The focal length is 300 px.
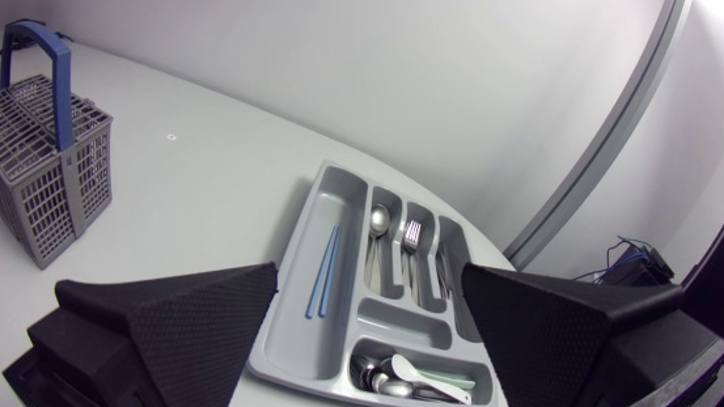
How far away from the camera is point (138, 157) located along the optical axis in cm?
36.1

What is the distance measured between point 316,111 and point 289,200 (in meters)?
0.33

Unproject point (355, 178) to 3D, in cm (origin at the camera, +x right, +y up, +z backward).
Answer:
(-1.1, 4.2, -50.1)

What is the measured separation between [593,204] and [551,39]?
0.61 meters

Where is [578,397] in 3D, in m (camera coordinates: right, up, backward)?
(0.042, -0.039, -0.038)

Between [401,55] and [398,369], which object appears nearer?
[398,369]

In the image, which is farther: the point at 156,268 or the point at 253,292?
the point at 156,268

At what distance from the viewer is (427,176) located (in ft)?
2.64

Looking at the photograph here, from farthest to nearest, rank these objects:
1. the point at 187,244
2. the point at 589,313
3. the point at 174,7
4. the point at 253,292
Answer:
the point at 174,7 > the point at 187,244 > the point at 253,292 > the point at 589,313

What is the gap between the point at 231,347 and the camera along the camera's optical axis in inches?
2.70

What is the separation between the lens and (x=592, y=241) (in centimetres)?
92.9

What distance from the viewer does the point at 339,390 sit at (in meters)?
0.23

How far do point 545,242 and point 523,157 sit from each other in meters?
0.28

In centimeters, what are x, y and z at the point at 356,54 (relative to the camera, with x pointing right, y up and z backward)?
(-1.4, 34.0, -62.0)

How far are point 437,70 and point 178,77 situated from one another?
0.66m

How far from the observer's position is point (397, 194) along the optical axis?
0.52 metres

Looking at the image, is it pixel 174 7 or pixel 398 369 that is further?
pixel 174 7

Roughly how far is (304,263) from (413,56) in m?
0.52

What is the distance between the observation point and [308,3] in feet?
1.80

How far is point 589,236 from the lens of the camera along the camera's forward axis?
0.92 metres

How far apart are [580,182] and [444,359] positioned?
19.77 inches

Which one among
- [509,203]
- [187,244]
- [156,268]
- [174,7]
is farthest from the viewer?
[509,203]

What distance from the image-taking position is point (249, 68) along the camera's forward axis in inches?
24.91
